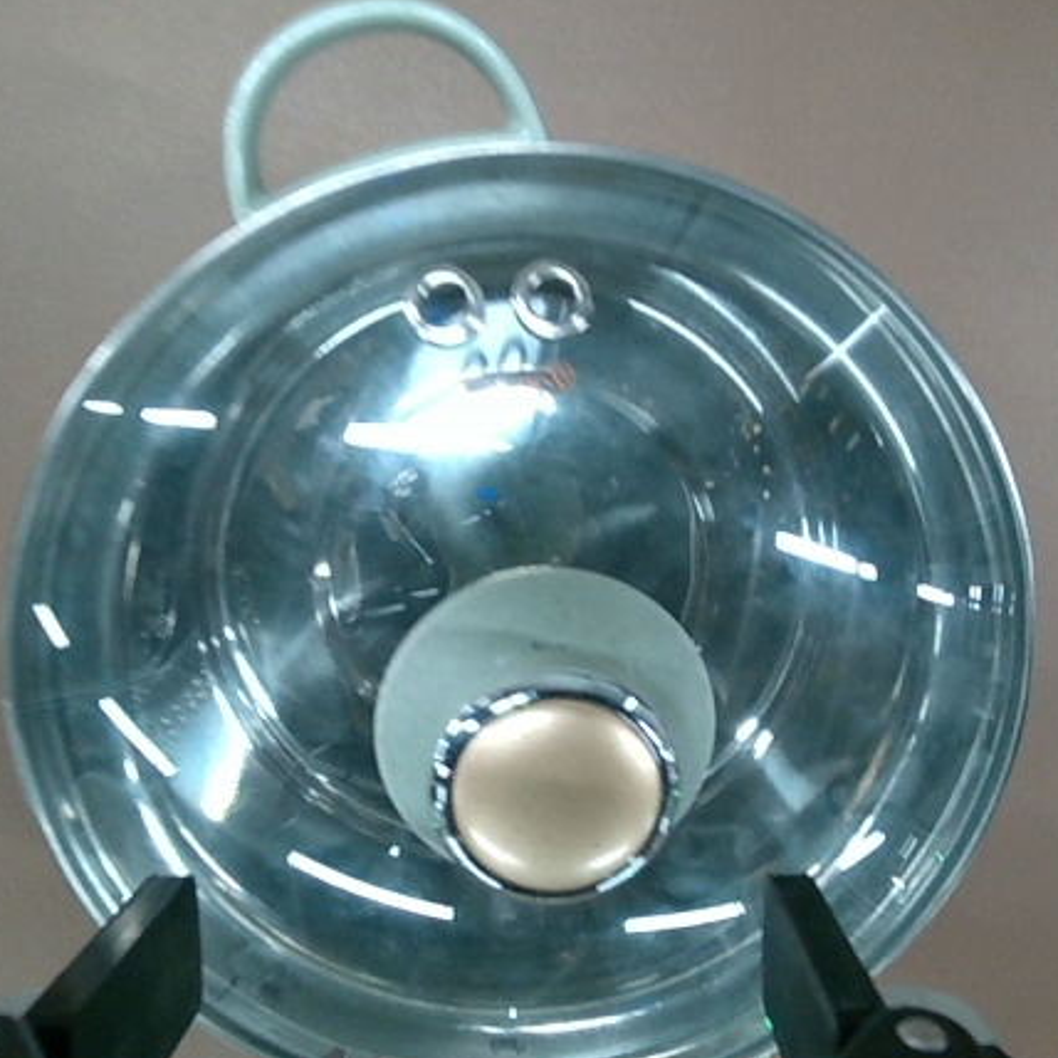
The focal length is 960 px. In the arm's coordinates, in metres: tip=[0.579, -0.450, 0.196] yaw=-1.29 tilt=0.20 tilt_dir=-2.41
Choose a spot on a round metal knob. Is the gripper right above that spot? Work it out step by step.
Round metal knob: at (554, 784)
Where the gripper would land: (482, 855)
Offset right in the image ≈ 0.013 m
Offset up in the image ≈ 0.013 m
Image right, in the arm's axes = (cos(yaw), sin(yaw)) = (cos(-1.29), sin(-1.29)) = (0.277, -0.961)
Image up, in the arm's axes = (-sin(yaw), cos(yaw)) = (0.961, 0.277)
Move = offset right × image right + offset up × image up = 0.013 × (0.277, -0.961) + 0.013 × (0.961, 0.277) = (0.016, -0.009) m
Target = tip + move = (0.579, -0.450) + (0.016, -0.009) = (0.595, -0.459) m
Length of the move = √(0.016² + (-0.009)²) = 0.018 m
Lined up (within 0.02 m)? 0.018 < 0.02, so yes
